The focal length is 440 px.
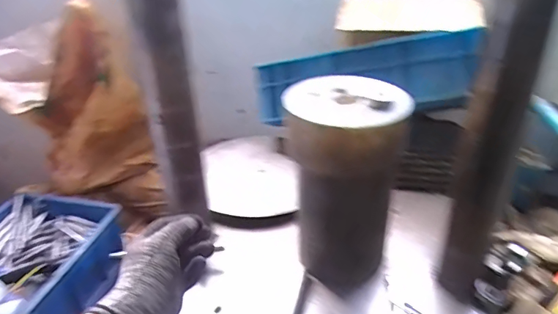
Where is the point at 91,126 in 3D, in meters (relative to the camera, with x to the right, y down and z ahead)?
(-0.501, -0.081, 1.181)

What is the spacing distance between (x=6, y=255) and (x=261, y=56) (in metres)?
0.78

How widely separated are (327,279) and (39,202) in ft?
2.77

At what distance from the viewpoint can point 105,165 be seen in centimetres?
121.9

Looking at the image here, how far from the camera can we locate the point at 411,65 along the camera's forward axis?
78.8cm

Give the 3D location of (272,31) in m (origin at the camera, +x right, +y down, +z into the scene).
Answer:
(-0.016, -0.329, 1.161)

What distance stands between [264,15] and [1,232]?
0.83 m

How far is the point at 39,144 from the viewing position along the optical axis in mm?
1660

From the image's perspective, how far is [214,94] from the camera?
4.072 ft

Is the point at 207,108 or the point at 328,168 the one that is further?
the point at 207,108

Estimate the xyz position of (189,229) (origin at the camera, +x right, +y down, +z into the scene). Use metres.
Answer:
(-0.101, 0.082, 0.500)

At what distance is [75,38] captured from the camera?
1091mm

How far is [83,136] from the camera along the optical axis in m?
1.19

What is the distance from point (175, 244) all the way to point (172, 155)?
0.548 feet

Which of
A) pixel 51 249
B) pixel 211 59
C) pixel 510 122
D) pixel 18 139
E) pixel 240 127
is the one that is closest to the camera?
pixel 510 122

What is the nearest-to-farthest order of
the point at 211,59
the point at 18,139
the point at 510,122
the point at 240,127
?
the point at 510,122 → the point at 211,59 → the point at 240,127 → the point at 18,139

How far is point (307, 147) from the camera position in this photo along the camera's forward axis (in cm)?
52.9

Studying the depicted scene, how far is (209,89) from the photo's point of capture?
48.24 inches

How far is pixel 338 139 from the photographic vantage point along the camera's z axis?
1.631 ft

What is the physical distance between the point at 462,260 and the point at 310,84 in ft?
1.01

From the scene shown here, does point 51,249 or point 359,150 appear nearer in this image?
point 359,150

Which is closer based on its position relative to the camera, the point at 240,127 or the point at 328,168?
the point at 328,168

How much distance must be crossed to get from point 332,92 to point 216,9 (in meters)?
0.62
